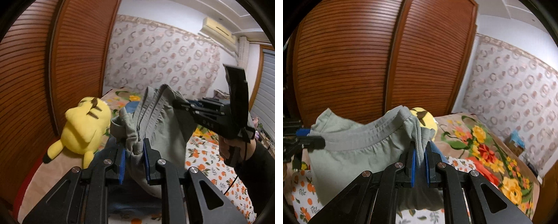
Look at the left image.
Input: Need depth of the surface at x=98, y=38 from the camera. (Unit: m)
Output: 0.692 m.
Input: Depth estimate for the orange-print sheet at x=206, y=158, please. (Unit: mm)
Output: 295 mm.
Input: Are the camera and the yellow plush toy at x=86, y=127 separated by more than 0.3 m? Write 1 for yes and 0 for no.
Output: 1
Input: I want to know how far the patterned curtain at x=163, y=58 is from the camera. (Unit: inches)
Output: 65.0 in.
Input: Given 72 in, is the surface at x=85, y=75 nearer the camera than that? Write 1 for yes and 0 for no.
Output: 1
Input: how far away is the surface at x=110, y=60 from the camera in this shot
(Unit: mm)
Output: 1771 mm.
